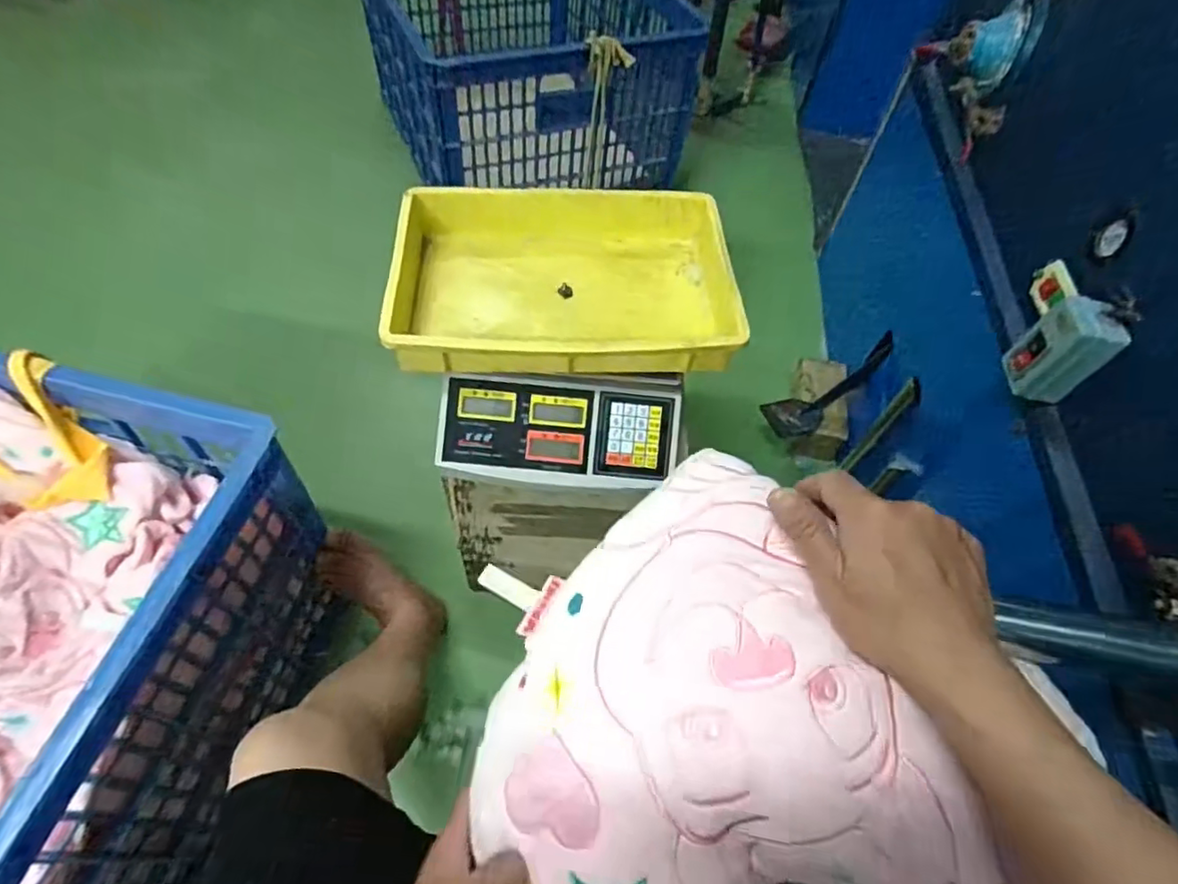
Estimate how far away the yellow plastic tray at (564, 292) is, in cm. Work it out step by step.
Edge pixels: (379, 317), (747, 317)
Actual size ≈ 41.0 cm
Apparent size = 747 − 379 = 368 px
Focal length ≈ 610 px
Distance = focal length × actual size / apparent size = 610 × 41.0 / 368 = 68.0 cm
